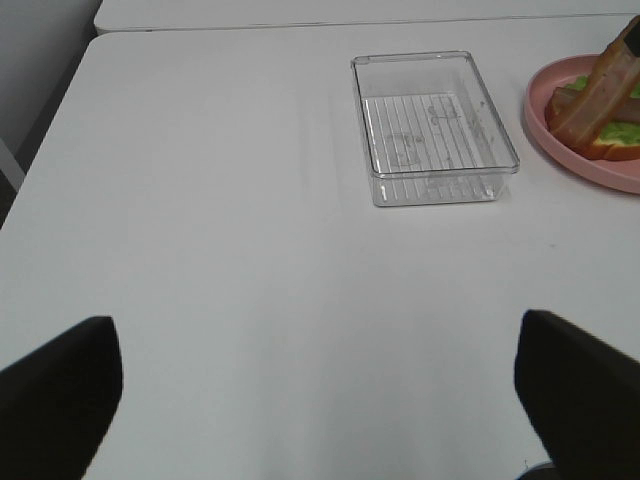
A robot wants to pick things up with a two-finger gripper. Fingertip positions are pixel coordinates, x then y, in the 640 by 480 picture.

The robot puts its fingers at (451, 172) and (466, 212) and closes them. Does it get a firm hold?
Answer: Yes

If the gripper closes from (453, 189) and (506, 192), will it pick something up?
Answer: No

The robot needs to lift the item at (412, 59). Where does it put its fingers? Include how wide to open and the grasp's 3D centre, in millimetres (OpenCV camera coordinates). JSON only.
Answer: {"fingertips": [[349, 141], [374, 138]], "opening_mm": 27, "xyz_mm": [47, -84, 527]}

